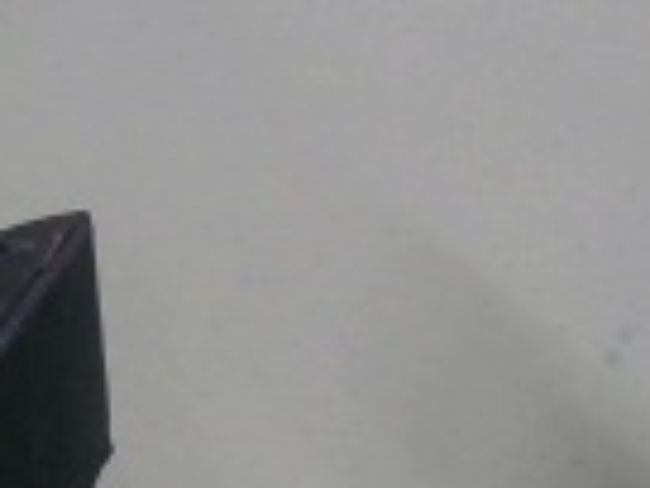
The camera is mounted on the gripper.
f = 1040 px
Question: Range to point column 74, row 184? Answer in inches. A rough figure will do. Say it as you would aloud.
Answer: eight inches

Question: Is point column 346, row 404 or point column 313, row 78 the nearer one?
Answer: point column 346, row 404

Question: Please give distance of the pale green tray at column 341, row 165 from point column 346, row 404. Answer in inches. A rough figure will do. Say it as you would aloud.
Answer: two inches

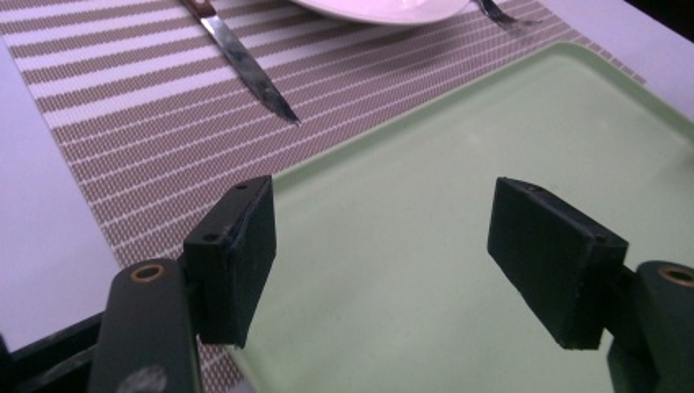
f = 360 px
Question: Range to the tray at column 506, row 148? Answer in inches. A rough figure will do. Say it as you would aloud.
Answer: nine inches

Question: Is point column 411, row 205 or point column 472, row 113 the nearer one?
Answer: point column 411, row 205

Question: Please give distance of the striped placemat at column 123, row 105 from point column 462, row 46. Answer in inches. A rough figure will do. Say it as you would aloud.
Answer: ten inches

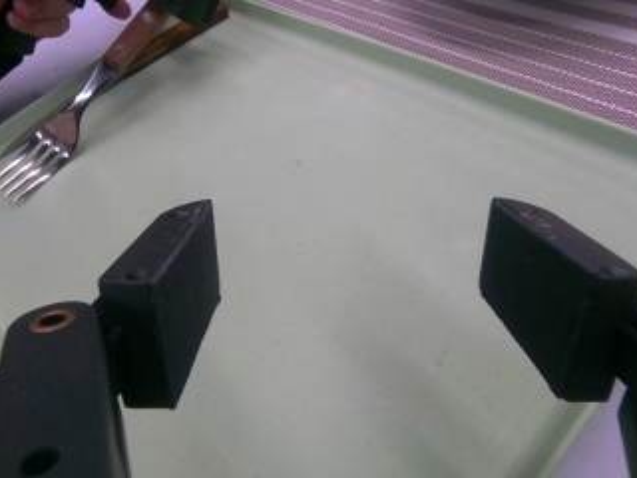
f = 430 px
Question: Range to the fork at column 46, row 148? Answer in inches. A rough figure will do. Say it as you would aloud.
Answer: twelve inches

Question: Is point column 124, row 377 or point column 136, row 216 the nearer one?
Answer: point column 124, row 377

Question: Please give distance of point column 124, row 377 from the fork at column 46, row 148. Answer in inches. A rough figure will do. Say it as you would aloud.
Answer: eleven inches

